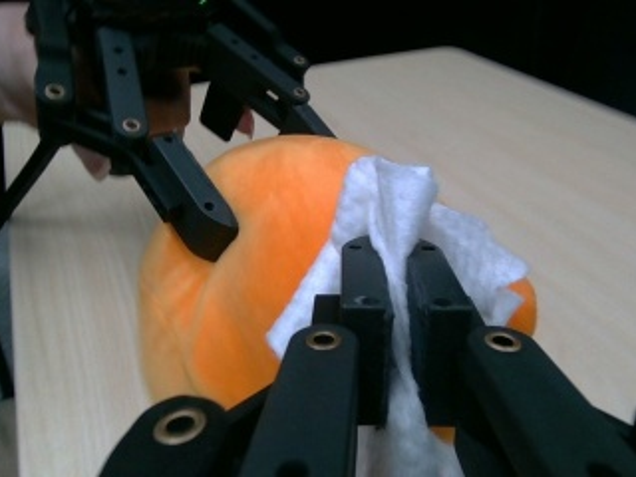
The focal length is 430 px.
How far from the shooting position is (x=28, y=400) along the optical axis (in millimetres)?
206

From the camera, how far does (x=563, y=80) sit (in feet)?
4.844

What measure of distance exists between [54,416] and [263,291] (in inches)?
6.24

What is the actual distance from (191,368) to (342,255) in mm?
46

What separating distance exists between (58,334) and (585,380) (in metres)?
0.274

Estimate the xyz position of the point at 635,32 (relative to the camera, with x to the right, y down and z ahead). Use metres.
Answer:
(0.994, -0.646, 1.287)

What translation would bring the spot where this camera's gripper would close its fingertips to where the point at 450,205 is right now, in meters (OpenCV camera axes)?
(0.088, -0.032, 0.219)

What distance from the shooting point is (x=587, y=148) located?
0.414 meters

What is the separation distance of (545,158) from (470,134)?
7.6 centimetres

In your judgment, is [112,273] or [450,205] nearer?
[112,273]

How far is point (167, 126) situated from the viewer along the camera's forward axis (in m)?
0.203

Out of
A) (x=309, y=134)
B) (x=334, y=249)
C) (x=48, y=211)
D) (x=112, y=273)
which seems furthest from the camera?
(x=48, y=211)

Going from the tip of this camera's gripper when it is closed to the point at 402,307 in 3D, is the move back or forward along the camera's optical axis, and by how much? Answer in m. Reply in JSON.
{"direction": "back", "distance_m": 0.026}

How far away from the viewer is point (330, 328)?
2.76 inches

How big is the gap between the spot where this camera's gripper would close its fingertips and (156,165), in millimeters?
79

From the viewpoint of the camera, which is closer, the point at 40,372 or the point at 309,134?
the point at 309,134

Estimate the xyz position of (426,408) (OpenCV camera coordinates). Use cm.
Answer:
(1.9, 3.0, 7.5)

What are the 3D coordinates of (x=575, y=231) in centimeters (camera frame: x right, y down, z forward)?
(19.0, -0.5, 30.7)

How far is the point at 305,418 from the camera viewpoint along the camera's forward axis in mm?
51

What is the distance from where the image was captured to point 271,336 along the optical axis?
9.5 centimetres

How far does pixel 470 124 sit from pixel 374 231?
0.403 metres

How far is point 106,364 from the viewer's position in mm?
220

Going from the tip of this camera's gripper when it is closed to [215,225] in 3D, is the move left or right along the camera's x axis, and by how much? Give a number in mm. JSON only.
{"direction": "left", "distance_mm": 42}

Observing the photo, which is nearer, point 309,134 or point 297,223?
point 297,223

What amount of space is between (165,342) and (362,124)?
371 millimetres

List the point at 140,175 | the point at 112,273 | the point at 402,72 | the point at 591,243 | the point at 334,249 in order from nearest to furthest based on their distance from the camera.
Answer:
the point at 334,249 → the point at 140,175 → the point at 112,273 → the point at 591,243 → the point at 402,72

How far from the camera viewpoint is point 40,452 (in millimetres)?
187
